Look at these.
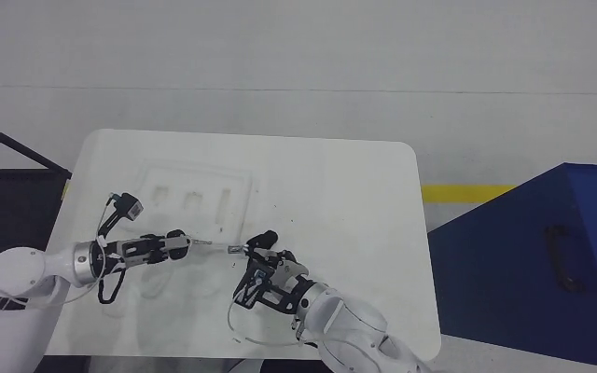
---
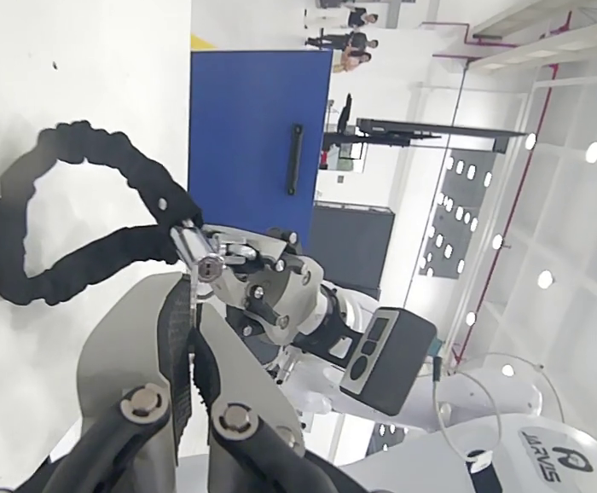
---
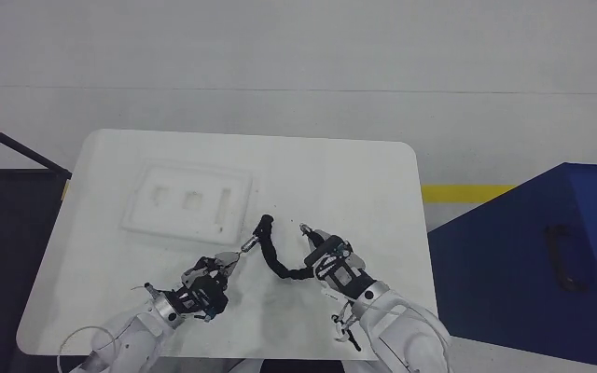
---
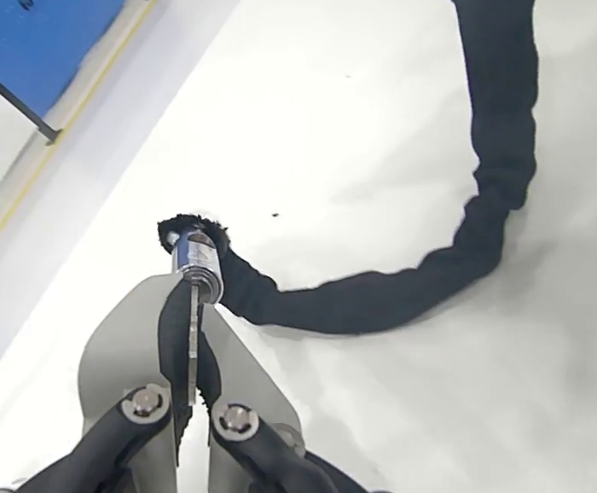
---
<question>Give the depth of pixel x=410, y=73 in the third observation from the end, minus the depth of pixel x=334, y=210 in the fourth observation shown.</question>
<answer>6.42 meters</answer>
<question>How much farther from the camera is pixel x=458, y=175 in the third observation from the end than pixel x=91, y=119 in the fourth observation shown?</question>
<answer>4.25 meters</answer>
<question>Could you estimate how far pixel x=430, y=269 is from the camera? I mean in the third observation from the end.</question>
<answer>6.84 meters</answer>
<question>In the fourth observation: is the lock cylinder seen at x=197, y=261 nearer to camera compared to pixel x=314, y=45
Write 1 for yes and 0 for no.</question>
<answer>1</answer>
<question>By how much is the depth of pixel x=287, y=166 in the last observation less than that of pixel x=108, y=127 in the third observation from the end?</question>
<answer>0.05 meters</answer>
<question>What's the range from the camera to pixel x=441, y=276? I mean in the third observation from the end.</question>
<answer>6.88 meters</answer>
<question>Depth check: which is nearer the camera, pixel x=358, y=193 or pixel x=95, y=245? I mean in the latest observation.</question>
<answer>pixel x=358, y=193</answer>
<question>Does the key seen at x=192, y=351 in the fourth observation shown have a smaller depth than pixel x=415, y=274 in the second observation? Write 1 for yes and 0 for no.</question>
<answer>1</answer>
